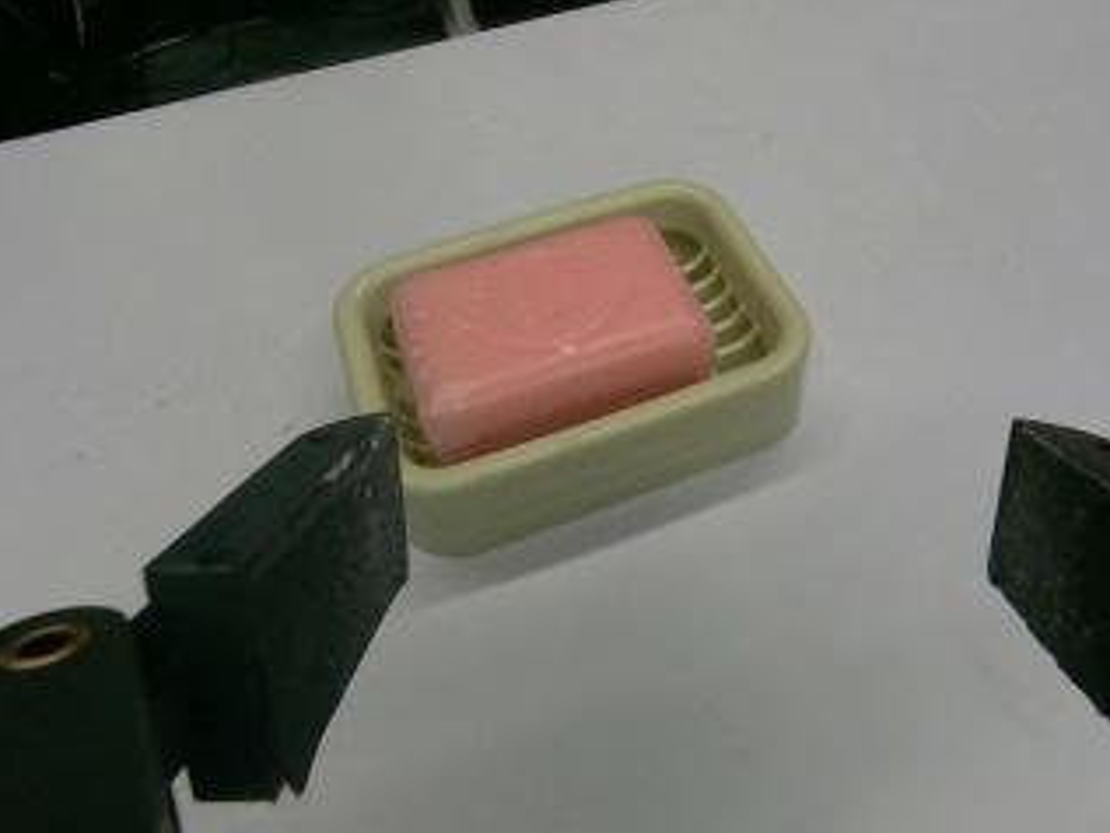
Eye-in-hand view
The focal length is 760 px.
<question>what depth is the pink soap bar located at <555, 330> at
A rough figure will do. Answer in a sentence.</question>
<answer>The range from the camera to the pink soap bar located at <555, 330> is 0.19 metres.</answer>
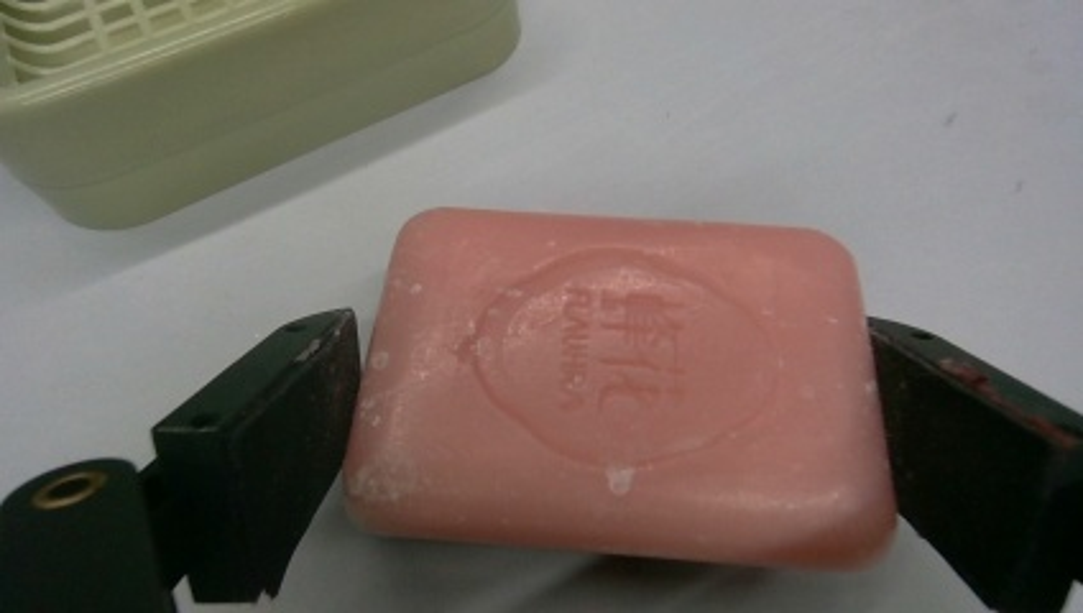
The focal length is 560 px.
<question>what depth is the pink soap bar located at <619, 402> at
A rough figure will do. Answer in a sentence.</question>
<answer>The range from the camera to the pink soap bar located at <619, 402> is 0.07 metres.</answer>
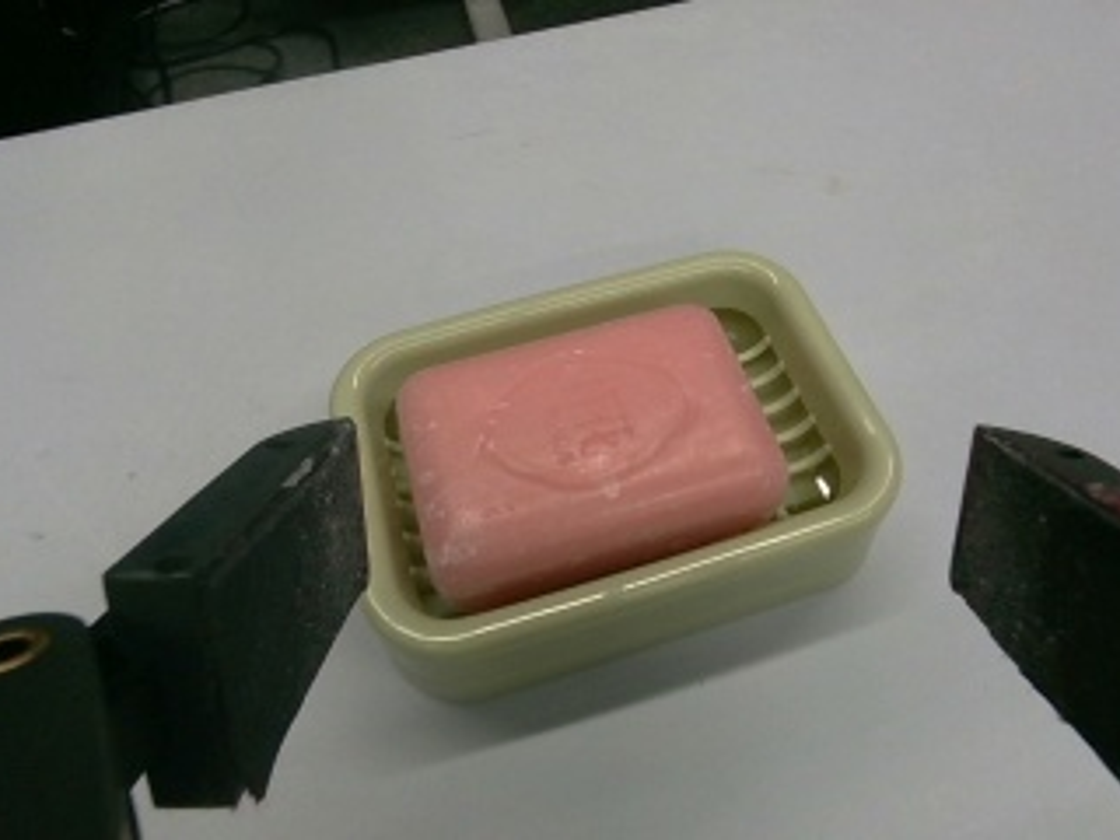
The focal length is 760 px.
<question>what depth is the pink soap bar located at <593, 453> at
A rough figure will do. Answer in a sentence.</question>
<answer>The range from the camera to the pink soap bar located at <593, 453> is 0.16 metres.</answer>
